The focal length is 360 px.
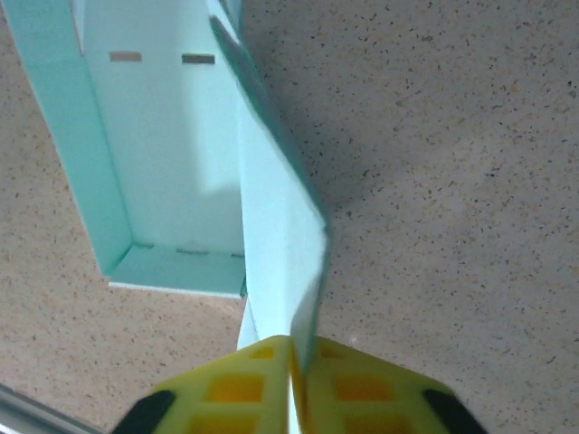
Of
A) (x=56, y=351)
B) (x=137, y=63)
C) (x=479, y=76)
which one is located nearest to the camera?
(x=137, y=63)

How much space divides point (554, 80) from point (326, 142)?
154 millimetres

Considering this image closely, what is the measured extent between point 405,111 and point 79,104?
212 millimetres

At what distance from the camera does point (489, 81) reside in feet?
0.770

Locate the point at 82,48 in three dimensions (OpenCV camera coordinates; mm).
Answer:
(-124, -102, 208)

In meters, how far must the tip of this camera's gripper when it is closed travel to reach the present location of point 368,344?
0.210

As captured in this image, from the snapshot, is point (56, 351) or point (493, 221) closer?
point (493, 221)

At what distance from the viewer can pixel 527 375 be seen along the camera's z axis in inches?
10.75

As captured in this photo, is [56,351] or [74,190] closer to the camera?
[74,190]

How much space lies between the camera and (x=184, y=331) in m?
0.301

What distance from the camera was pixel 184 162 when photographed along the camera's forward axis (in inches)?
9.47

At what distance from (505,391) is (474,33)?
26.8 cm

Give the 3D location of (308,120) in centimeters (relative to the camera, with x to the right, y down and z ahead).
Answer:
(1.2, -7.2, 25.4)

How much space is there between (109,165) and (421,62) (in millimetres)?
224

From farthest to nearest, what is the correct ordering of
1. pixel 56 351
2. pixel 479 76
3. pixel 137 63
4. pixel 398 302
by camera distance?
pixel 56 351 → pixel 398 302 → pixel 479 76 → pixel 137 63

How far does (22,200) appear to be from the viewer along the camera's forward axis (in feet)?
0.967

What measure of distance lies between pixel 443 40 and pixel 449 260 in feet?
0.504

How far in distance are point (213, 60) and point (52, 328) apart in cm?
28.0

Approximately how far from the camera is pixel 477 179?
0.815 ft

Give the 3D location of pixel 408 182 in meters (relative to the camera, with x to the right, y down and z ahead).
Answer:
(0.085, -0.028, 0.254)

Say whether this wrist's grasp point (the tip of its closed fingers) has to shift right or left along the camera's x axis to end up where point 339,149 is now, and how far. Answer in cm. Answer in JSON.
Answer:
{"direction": "right", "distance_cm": 3.4}

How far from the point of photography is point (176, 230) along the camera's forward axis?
0.265 m

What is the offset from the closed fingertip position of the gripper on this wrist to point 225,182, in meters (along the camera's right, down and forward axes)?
(-0.046, -0.061, 0.152)

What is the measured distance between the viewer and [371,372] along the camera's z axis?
71 mm

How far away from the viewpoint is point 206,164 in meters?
0.240

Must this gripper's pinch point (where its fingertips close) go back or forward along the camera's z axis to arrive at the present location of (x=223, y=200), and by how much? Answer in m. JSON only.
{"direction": "forward", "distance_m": 0.158}
